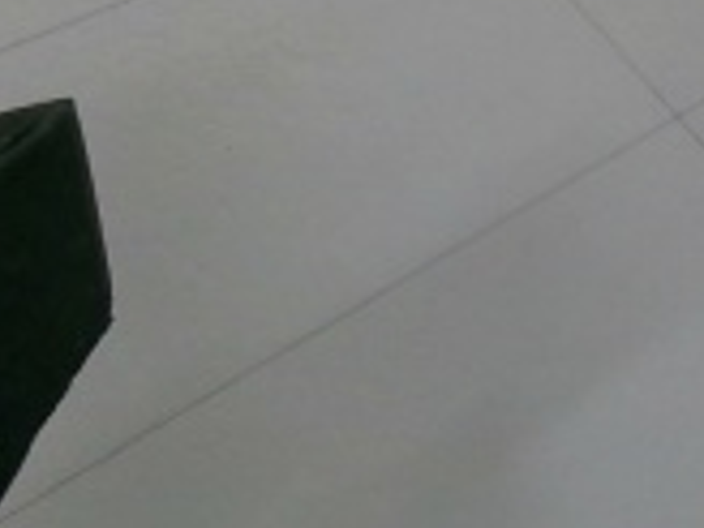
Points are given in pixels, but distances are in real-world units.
The straight-line distance between point (264,70) and point (603,294) is 92 mm.
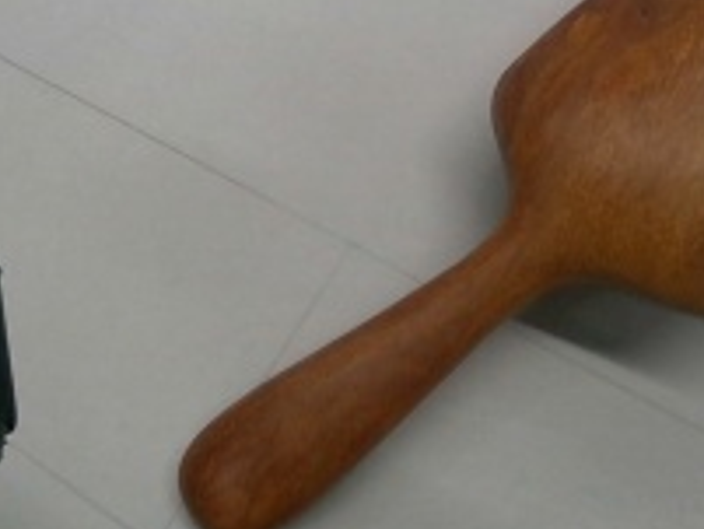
The straight-line distance between point (334,282) and point (593,502) is 84 mm.
